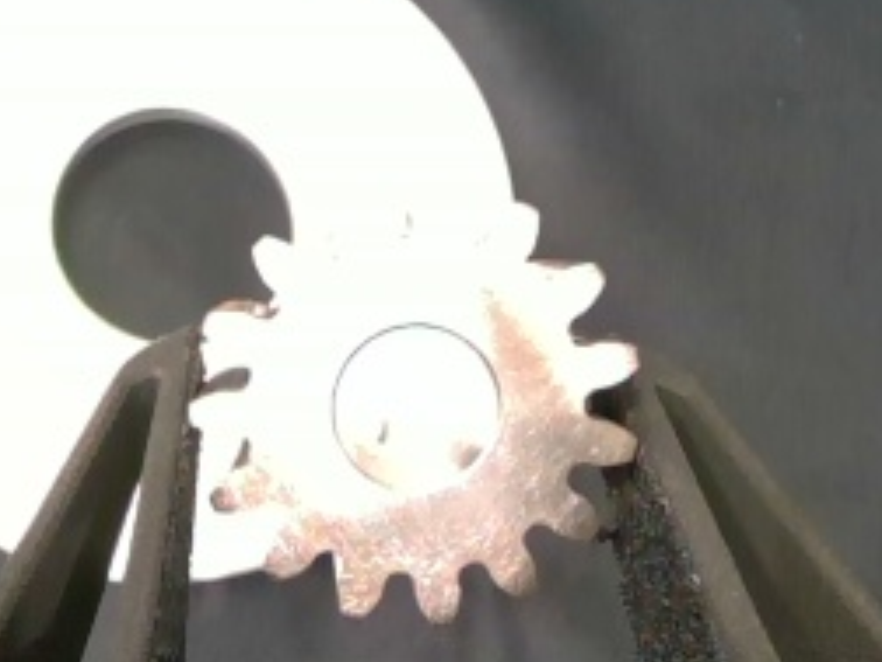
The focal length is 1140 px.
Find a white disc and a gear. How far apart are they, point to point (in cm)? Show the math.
White disc: at (134, 19), depth ≈ 23.3 cm
Gear: at (407, 411), depth ≈ 10.9 cm
Offset across the image ≈ 9.2 cm
Depth offset = 23.3 − 10.9 = 12.4 cm
Total distance = √(offset across the image² + depth offset²) = √(9.2² + 12.4²) = 15.4 cm
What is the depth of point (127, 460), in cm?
10.5
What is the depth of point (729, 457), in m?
0.101
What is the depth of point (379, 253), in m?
0.107
